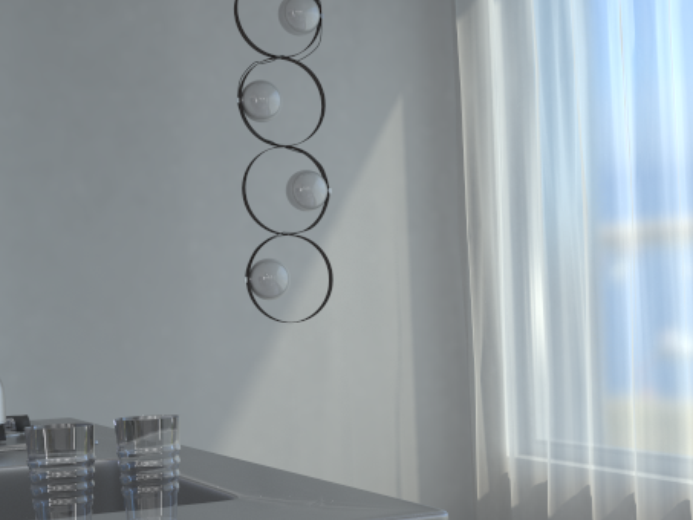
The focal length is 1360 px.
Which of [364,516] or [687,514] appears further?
[687,514]

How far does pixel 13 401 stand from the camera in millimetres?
5519

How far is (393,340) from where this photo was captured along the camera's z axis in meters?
6.15

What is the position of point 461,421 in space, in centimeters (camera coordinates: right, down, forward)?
(53, 75, 626)

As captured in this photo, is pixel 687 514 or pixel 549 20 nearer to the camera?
pixel 687 514

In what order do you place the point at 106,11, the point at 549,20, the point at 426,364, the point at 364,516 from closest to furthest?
the point at 364,516, the point at 549,20, the point at 106,11, the point at 426,364

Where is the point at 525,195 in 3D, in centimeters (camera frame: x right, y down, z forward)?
(75, -27, 564)

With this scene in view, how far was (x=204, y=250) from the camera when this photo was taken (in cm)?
585

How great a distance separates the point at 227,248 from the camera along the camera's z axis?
5.88 m

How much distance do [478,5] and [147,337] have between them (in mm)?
2020

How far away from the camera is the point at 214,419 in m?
5.82

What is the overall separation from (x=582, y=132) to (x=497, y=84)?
0.72 m

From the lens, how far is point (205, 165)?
5.87m

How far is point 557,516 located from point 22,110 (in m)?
2.68

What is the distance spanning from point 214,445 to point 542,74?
2074 millimetres

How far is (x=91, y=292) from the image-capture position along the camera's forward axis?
5.66 metres

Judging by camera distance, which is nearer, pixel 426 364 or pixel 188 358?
pixel 188 358

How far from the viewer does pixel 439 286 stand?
625 cm

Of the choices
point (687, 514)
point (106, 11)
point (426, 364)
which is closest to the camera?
point (687, 514)

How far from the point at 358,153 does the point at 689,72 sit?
6.42 feet

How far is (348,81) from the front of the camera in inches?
242

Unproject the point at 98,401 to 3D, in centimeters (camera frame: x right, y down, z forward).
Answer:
(-101, 58, 564)

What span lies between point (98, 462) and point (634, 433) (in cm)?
288
